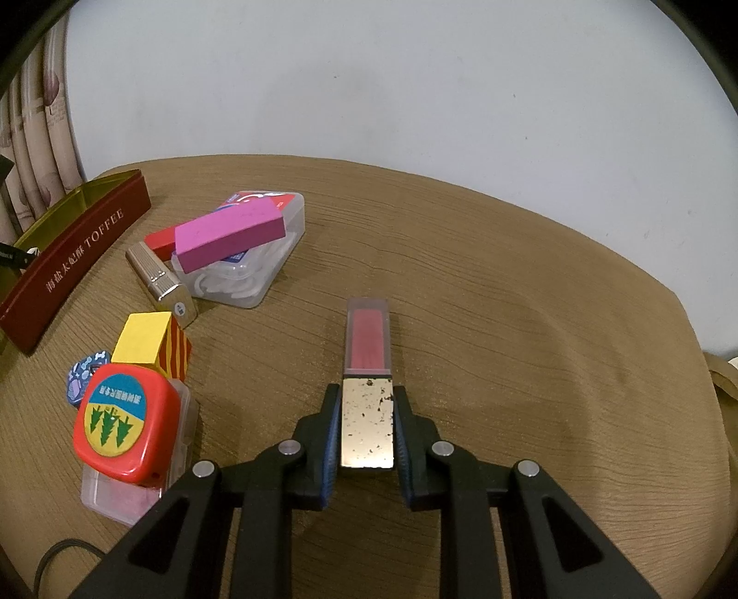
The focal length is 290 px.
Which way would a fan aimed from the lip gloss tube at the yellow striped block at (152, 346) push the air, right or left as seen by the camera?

left

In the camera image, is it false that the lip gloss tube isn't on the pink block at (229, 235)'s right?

yes

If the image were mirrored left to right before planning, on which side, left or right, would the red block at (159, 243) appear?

right

